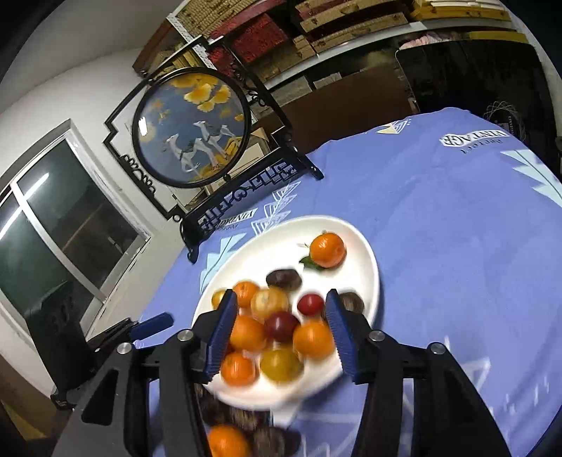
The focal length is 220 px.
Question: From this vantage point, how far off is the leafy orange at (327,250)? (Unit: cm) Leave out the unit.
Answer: 23.4

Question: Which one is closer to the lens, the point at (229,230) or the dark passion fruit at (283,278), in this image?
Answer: dark passion fruit at (283,278)

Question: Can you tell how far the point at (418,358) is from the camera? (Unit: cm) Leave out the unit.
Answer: 6.5

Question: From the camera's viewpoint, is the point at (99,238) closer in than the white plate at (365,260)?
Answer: No.

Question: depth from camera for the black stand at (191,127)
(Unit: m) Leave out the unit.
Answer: 0.431

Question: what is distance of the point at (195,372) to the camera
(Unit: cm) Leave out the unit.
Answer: 6.1

